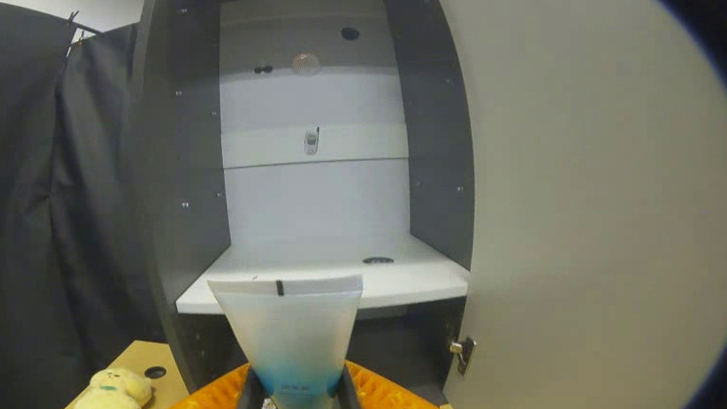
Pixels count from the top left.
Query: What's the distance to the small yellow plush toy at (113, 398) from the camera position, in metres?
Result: Somewhere near 0.273m.
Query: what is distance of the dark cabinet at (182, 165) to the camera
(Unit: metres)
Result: 0.331m from the camera.
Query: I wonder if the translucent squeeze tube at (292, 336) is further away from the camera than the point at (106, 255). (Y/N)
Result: N
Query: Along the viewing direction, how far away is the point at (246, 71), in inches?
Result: Roughly 20.5in from the viewpoint.
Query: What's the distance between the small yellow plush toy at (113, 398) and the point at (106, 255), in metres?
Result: It's about 0.580m.
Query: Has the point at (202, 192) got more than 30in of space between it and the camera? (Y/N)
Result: N
